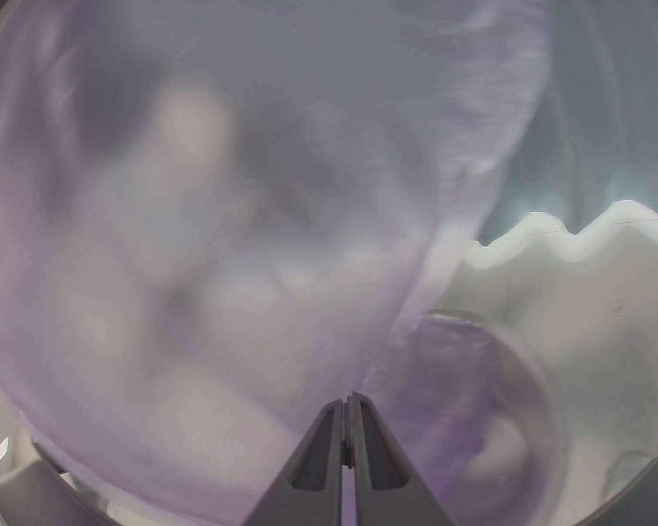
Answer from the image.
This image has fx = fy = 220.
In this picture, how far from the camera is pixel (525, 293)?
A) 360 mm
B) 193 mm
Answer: A)
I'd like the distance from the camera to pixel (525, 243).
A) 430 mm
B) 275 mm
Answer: A)
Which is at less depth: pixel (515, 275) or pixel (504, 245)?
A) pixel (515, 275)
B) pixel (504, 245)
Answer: A)
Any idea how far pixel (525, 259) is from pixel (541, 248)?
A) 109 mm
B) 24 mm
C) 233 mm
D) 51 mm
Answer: D)
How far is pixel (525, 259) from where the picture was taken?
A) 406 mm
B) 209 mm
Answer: A)
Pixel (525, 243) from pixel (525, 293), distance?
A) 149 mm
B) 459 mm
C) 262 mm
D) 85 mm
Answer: A)
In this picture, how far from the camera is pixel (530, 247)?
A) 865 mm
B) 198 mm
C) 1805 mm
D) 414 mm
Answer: D)
